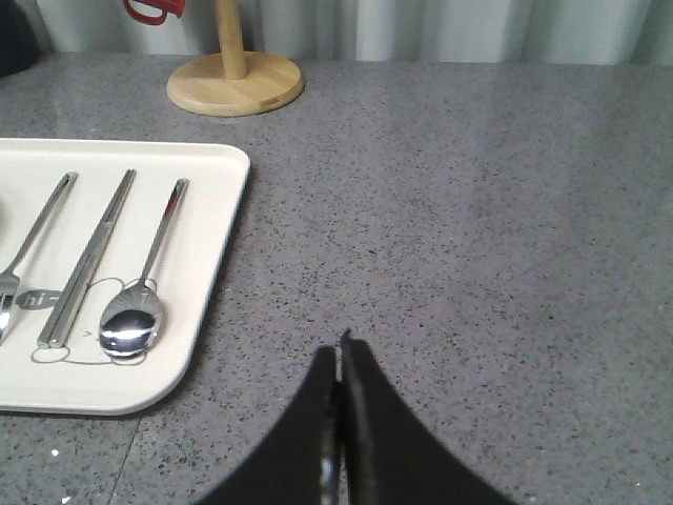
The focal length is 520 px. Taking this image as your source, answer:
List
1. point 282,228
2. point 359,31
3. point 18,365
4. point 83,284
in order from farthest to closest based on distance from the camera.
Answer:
point 359,31, point 282,228, point 83,284, point 18,365

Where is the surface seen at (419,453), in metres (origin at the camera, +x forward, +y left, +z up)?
(0.072, -0.012, -0.029)

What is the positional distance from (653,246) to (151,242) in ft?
1.208

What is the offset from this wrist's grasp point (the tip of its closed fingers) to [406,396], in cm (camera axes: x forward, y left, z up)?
(17.1, -3.8, -5.4)

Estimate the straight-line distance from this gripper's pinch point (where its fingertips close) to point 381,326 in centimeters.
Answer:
21.1

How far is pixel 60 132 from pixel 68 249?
0.603 feet

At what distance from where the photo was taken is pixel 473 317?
0.331 meters

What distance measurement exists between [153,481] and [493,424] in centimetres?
17.5

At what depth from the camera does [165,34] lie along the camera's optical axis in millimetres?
646

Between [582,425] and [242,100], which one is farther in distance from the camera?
[242,100]

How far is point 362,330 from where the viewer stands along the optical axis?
0.322 m

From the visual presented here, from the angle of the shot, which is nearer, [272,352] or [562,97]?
[272,352]

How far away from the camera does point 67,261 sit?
37.0 centimetres

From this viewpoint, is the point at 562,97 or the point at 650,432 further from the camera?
the point at 562,97

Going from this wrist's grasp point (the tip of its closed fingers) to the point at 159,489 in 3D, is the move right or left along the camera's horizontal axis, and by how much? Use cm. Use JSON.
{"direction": "left", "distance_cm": 8.6}

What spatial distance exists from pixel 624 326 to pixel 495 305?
77 millimetres

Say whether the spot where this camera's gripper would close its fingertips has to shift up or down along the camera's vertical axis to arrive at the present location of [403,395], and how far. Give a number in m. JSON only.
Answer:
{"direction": "down", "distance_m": 0.054}

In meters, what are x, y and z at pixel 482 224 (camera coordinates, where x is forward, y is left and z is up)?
(0.401, -0.115, 0.012)

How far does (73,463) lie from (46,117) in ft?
1.280

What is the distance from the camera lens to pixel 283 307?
0.336 metres

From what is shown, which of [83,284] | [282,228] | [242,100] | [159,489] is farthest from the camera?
[242,100]

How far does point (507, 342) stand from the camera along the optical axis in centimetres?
31.6

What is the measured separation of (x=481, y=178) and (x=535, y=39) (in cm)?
27.8

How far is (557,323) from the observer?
0.327 m

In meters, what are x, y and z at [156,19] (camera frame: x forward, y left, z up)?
(0.526, 0.178, 0.222)

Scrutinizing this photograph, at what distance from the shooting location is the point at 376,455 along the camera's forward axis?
0.236 feet

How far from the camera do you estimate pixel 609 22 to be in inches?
23.55
